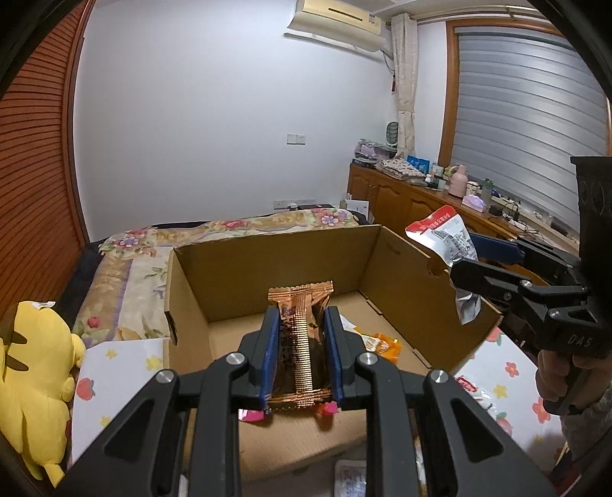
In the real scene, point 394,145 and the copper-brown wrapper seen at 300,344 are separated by 2.39 metres, point to point.
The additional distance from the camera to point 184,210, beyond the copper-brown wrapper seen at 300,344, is 1.65 metres.
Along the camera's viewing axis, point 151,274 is 0.76 metres out.
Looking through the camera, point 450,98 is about 1.31 metres away.
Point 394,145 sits 2.02 metres from the camera.
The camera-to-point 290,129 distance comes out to 1.78 metres.
